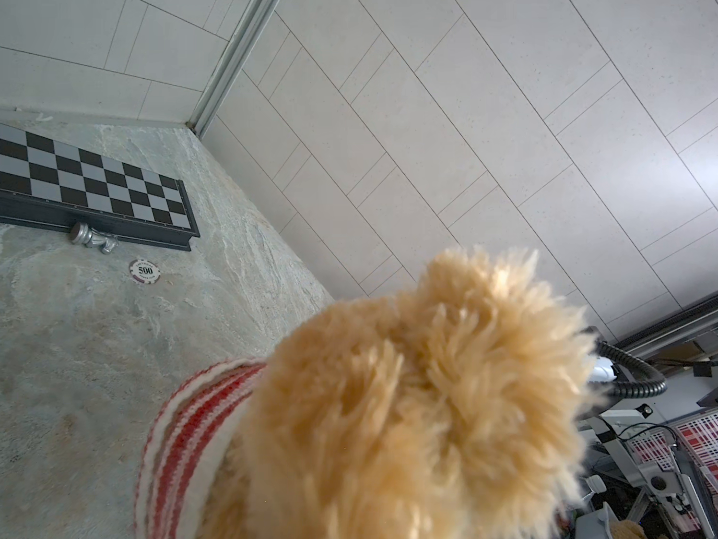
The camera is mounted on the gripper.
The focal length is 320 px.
What is the Euclidean distance between point (377,55) and the folded chessboard near (88,182), in centimetres?
57.1 centimeters.
Is point (224,14) or is point (26,113) the farther one from the camera?
Point (224,14).
Which is the closer of the two, point (80,256) or point (274,71)?
Point (80,256).
Which of the two, the folded chessboard near (88,182) or point (408,150), is further from the camera?
Point (408,150).
What's the distance to point (377,55) from the camera position, in centimetres?
70.1 centimeters.
Point (80,258) — depth, in centimetres?
41.3 centimeters.
Report the point-to-point distance between point (274,71) and point (224,14). (Unit: centimetres)
12.8 centimeters.
